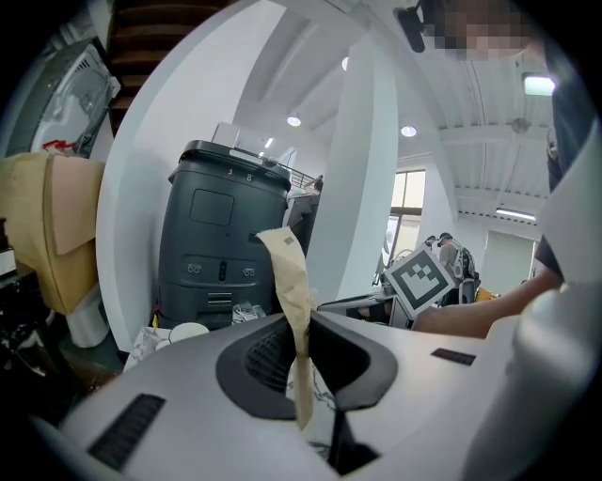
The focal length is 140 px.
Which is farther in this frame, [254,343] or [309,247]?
[309,247]

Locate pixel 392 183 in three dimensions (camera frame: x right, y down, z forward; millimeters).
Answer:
(379, -244, 501)

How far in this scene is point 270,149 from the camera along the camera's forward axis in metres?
4.948

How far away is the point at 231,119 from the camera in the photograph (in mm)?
2015

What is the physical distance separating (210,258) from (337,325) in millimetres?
571

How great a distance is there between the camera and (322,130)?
4.503 metres

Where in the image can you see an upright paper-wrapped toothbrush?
(288, 267)

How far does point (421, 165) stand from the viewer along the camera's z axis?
389.0 centimetres

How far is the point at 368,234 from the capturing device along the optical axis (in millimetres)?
468

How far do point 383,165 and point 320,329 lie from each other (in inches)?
23.23

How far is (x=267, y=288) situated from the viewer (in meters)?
0.705

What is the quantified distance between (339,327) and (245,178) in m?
0.598

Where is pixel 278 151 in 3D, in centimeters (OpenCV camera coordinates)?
(-86.7, -365.6, 509.5)

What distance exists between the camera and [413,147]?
11.945ft

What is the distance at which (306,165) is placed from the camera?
536.4cm

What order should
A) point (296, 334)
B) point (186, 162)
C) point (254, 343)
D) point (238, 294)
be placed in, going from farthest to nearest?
point (238, 294), point (186, 162), point (296, 334), point (254, 343)

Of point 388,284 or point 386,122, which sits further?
point 386,122

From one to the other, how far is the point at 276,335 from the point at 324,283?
0.472 meters
